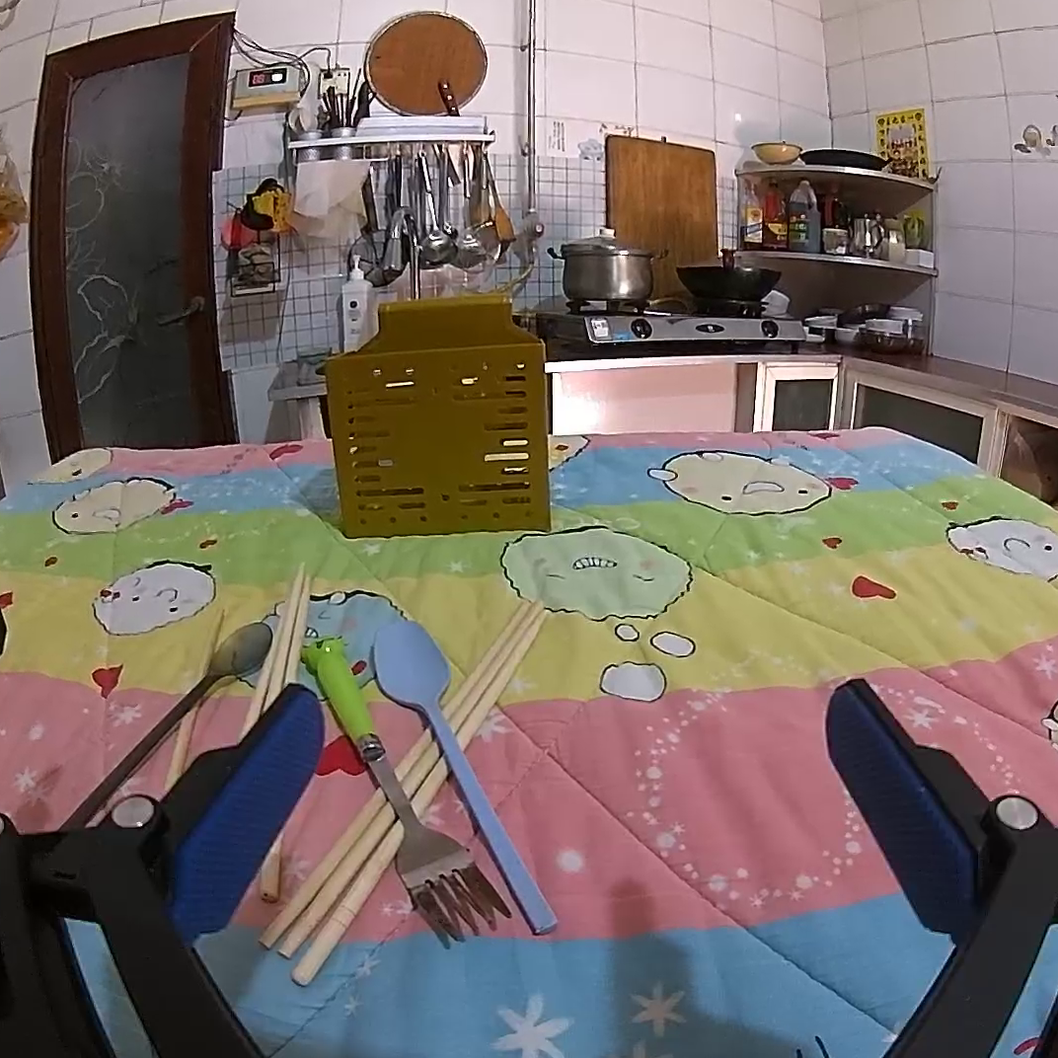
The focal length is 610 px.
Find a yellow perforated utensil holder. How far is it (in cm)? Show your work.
Position in the image: (440, 408)
Edges: (330, 420), (546, 411)
Span in the image = sqrt((546 - 330)^2 + (420 - 411)^2) = 216 px
Actual span ≈ 14.9 cm
Depth = focal length * actual span / span in the image = 610 * 14.9 / 216 = 42.1 cm
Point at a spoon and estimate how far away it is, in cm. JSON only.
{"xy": [243, 652], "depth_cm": 27.3}
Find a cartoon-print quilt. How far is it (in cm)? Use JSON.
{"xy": [736, 955], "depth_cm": 13.3}
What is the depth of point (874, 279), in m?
2.037
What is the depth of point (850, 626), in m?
0.289
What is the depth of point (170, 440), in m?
1.522
